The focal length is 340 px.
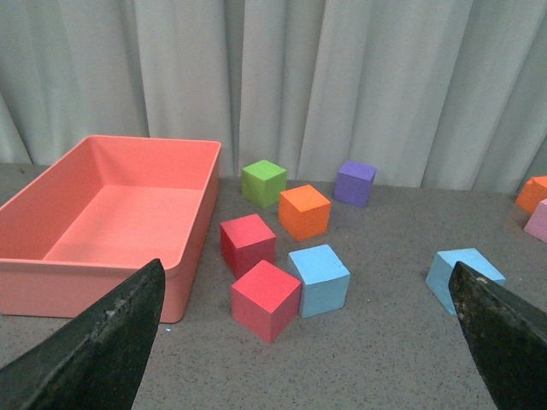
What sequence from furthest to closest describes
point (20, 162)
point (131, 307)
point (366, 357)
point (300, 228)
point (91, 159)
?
1. point (20, 162)
2. point (91, 159)
3. point (300, 228)
4. point (366, 357)
5. point (131, 307)

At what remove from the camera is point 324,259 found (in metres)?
0.436

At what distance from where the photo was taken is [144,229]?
0.561 meters

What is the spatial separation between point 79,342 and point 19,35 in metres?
0.762

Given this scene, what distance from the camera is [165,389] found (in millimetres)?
345

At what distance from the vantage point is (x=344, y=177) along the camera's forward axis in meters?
0.639

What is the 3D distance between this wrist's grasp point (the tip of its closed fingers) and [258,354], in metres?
0.321

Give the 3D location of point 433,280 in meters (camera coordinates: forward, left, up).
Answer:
(0.477, -0.226, -0.099)

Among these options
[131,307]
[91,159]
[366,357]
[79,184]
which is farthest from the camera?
[91,159]

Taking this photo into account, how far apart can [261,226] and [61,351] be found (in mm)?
427

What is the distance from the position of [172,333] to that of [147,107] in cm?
44.6

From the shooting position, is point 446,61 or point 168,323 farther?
point 446,61

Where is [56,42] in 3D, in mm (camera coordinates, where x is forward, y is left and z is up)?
(615, 393, 306)

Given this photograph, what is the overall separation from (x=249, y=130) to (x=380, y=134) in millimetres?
261

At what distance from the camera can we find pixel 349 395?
13.83 inches

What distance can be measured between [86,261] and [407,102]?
607 mm

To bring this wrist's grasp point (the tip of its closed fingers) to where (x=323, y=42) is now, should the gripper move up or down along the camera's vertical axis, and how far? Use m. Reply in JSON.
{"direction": "up", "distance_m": 0.300}

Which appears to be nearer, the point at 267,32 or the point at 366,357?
the point at 366,357

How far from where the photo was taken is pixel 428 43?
57.6 cm

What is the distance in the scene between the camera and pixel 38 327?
395 millimetres

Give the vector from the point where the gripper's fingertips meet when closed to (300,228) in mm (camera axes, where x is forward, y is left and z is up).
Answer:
(442, -33, -11)

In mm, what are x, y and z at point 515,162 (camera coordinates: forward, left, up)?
(705, -507, 99)

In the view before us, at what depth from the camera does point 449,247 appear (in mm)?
567

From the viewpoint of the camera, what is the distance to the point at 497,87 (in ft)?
2.000

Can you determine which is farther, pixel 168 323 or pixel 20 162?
pixel 20 162

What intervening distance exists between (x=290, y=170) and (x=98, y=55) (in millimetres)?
416

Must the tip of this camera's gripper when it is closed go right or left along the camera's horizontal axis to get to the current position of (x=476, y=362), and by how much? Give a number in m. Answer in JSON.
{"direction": "right", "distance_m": 0.043}
